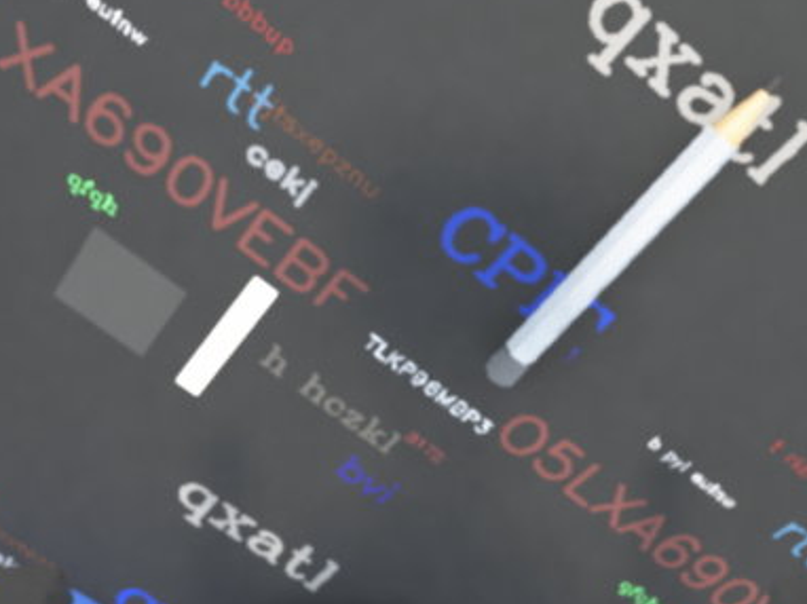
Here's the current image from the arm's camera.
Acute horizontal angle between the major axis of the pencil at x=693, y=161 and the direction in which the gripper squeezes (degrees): 54°
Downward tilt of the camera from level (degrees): 57°
